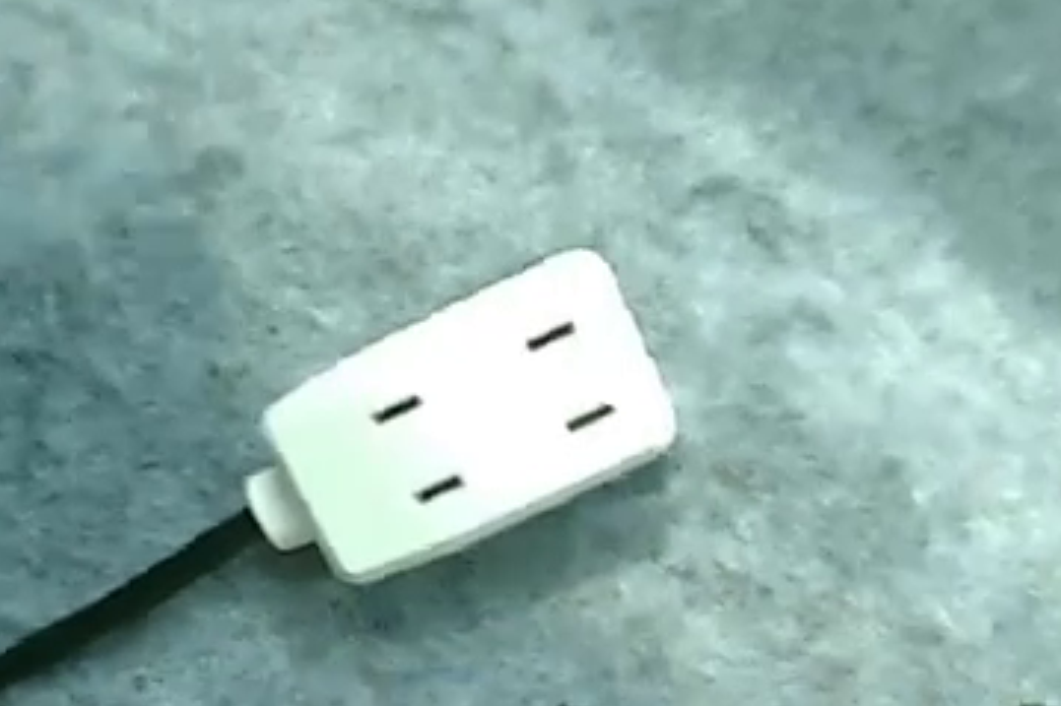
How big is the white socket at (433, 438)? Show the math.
True span ≈ 5.9 cm
Edge pixels: (257, 522), (641, 340)
Apparent span = √((641 - 257)² + (522 - 340)²) = 425 px
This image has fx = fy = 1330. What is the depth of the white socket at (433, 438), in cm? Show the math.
Distance = focal length · true span / apparent span = 1330 · 5.9 / 425 = 18.5 cm
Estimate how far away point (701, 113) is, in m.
0.19
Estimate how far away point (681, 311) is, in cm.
19.3
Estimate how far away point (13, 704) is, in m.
0.18
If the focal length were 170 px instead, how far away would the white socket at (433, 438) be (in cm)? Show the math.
Distance = focal length · true span / apparent span = 170 · 5.9 / 425 = 2.4 cm
